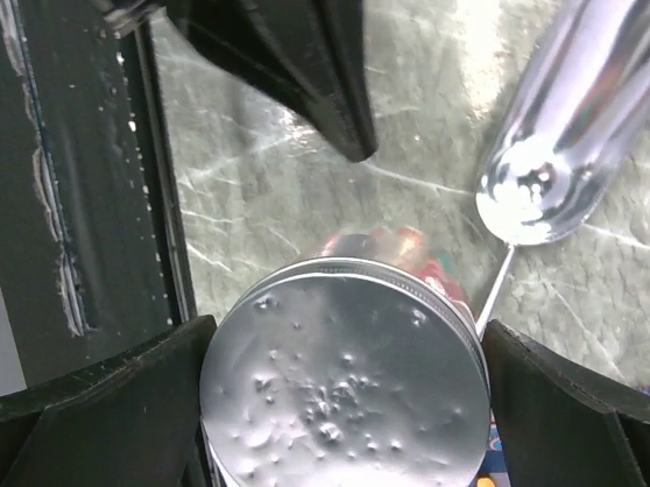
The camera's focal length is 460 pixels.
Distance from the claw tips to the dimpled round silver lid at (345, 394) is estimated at one inch.
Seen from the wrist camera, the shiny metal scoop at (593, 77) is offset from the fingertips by four inches right.
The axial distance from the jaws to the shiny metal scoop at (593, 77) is four inches.
